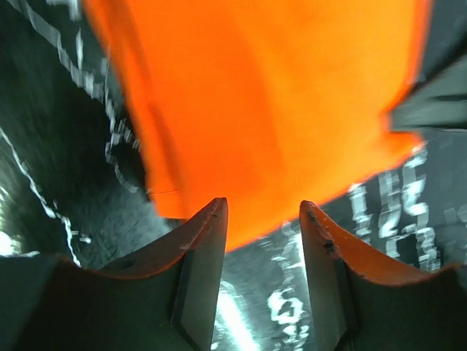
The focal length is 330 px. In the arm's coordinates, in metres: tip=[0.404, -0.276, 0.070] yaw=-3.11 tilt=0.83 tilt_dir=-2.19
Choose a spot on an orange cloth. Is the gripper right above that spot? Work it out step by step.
Orange cloth: pixel (263, 72)
Spot straight below the gripper: (215, 182)
Gap right in the image ≈ 0.030 m
Gap up in the image ≈ 0.063 m
Image right, in the arm's axes = (cos(yaw), sin(yaw)) = (cos(-3.11), sin(-3.11)) = (-1.000, -0.032)
Image up, in the arm's axes = (-sin(yaw), cos(yaw)) = (0.032, -1.000)
Move = gap right × image right + gap up × image up = 0.030 × (-1.000, -0.032) + 0.063 × (0.032, -1.000) = (-0.028, -0.064) m
New position = tip + move = (0.404, -0.276) + (-0.028, -0.064) = (0.376, -0.340) m
Distance to move = √((-0.028)² + (-0.064)²) = 0.070 m
Lined up (within 0.02 m)? 0.070 ≥ 0.02, so no
